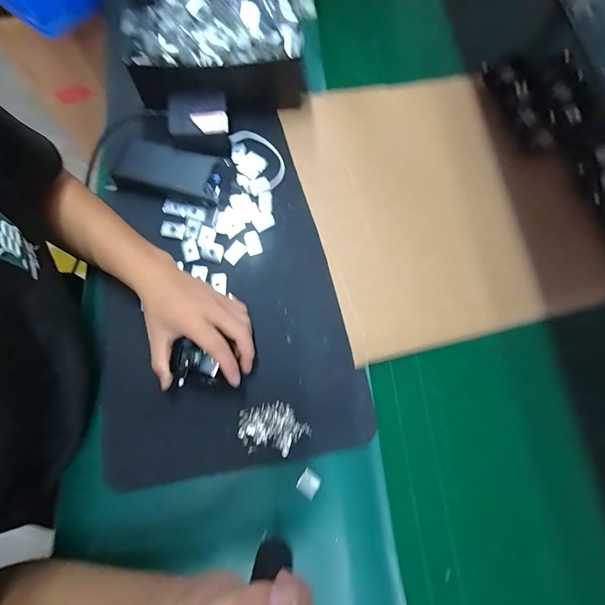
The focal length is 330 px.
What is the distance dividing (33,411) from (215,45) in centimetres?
47.0

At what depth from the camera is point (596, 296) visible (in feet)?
1.481

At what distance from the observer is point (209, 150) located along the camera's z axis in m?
0.447

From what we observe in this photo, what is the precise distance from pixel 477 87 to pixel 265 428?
2.123 ft

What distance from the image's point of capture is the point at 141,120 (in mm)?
458

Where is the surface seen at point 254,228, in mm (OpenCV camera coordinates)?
(-65, -99, 438)

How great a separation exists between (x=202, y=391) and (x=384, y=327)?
0.229m

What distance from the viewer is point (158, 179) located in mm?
439

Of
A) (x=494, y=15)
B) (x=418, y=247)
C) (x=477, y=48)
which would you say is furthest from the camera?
(x=477, y=48)

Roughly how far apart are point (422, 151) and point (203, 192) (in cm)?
33.3

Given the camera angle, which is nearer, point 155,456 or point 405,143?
point 155,456

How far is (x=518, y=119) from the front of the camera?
0.517 meters

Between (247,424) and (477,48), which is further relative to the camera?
(477,48)

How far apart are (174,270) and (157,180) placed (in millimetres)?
151

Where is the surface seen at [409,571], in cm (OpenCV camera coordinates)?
(11.1, 27.9, 33.7)

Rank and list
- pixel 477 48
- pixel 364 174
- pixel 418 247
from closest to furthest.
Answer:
pixel 418 247 < pixel 364 174 < pixel 477 48

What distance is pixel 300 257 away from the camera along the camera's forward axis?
431 mm

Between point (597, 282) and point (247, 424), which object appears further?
point (597, 282)

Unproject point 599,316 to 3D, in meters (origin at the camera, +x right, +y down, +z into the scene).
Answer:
(0.499, 0.024, 0.547)

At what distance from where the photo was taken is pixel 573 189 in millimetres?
473

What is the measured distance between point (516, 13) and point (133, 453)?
1.434 metres

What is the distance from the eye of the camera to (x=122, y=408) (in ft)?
1.196

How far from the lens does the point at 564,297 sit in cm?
44.3
